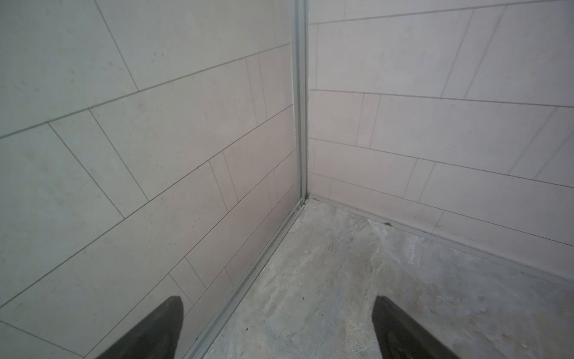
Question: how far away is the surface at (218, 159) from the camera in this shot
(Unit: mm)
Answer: 354 millimetres

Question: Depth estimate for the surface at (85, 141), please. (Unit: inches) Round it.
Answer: 8 inches

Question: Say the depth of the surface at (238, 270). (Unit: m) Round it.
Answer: 0.50 metres

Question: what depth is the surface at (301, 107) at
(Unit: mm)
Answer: 511 millimetres

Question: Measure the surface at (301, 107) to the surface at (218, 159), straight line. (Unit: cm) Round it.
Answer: 27 centimetres

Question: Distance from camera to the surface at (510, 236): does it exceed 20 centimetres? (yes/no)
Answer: Yes

